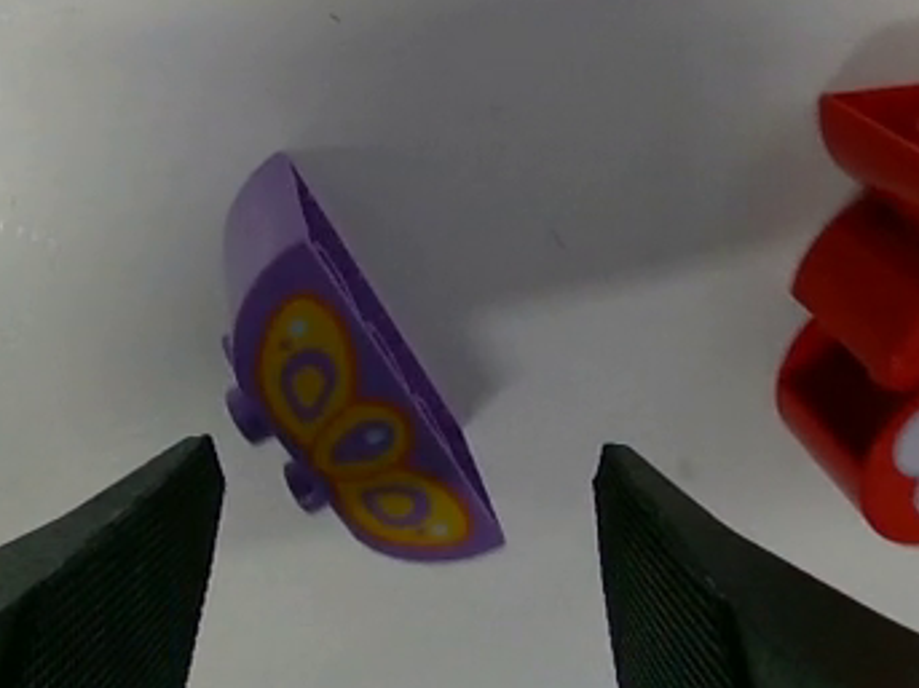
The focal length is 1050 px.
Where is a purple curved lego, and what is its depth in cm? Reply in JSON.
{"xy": [403, 485], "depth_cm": 15.3}
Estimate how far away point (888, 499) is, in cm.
18.0
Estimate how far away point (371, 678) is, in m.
0.219
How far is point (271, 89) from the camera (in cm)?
15.3
